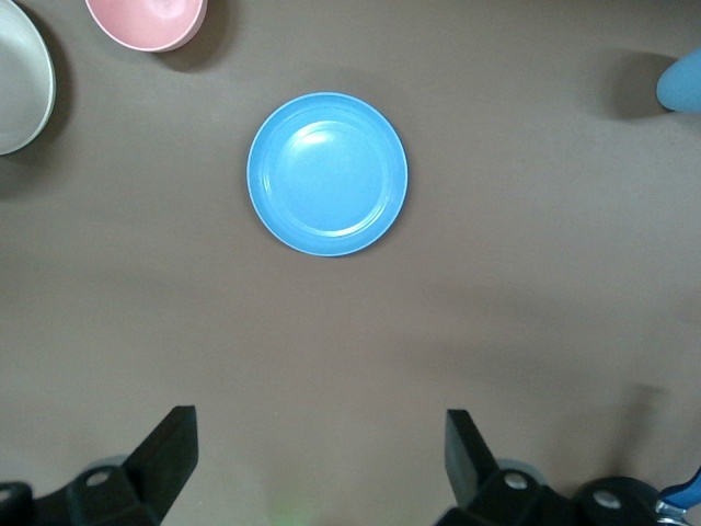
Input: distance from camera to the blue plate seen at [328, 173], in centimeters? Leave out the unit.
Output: 53.8
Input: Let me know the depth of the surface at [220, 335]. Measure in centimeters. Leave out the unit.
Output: 60.0
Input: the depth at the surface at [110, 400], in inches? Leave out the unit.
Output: 24.9
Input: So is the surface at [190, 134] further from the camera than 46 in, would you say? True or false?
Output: False.
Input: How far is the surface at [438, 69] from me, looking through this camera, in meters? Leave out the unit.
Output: 0.511
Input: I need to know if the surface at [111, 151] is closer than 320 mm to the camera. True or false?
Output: False.
